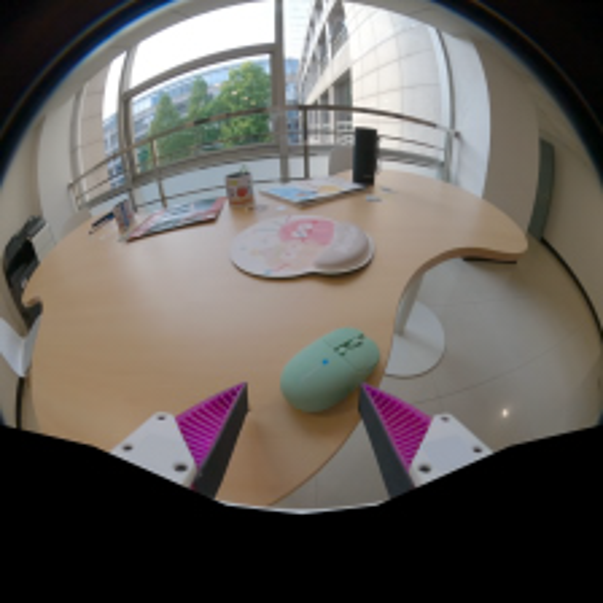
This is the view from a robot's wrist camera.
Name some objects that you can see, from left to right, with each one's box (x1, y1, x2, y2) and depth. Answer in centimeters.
magazine: [127, 197, 226, 240]; 55.5 cm
pink mouse pad: [232, 215, 374, 277]; 39.2 cm
magazine: [261, 178, 366, 205]; 62.2 cm
green computer mouse: [280, 328, 380, 412]; 18.8 cm
black speaker: [353, 127, 377, 186]; 65.9 cm

